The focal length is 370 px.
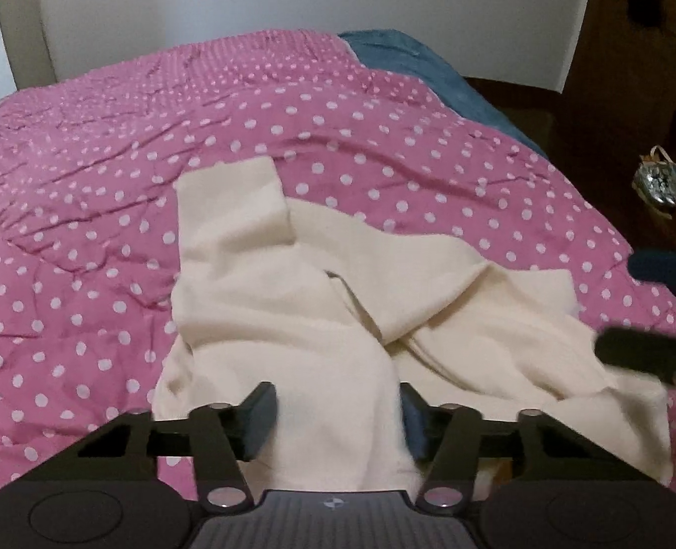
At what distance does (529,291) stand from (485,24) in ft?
7.798

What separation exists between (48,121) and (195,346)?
2.201 ft

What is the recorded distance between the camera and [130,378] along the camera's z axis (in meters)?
0.206

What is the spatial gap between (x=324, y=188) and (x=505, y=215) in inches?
6.32

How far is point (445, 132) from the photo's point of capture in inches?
13.47

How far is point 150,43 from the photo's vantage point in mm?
1486

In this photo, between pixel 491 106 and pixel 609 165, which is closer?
pixel 491 106

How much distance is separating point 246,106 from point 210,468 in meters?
0.308

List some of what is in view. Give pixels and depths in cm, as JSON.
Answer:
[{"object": "pink dotted bedspread", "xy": [83, 210], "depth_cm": 25.8}]

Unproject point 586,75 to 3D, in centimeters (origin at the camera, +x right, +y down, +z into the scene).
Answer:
(171.7, -142.3, 187.5)

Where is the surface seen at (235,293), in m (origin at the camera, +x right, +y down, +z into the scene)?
(-0.064, 0.011, 0.226)

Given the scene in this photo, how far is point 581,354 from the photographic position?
0.559ft

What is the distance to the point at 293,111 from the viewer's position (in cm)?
29.8

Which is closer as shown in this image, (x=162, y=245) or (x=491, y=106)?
(x=162, y=245)

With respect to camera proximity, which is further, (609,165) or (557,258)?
(609,165)

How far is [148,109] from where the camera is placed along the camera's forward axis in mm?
535

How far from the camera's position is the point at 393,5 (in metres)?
1.657

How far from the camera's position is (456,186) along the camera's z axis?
0.301 metres
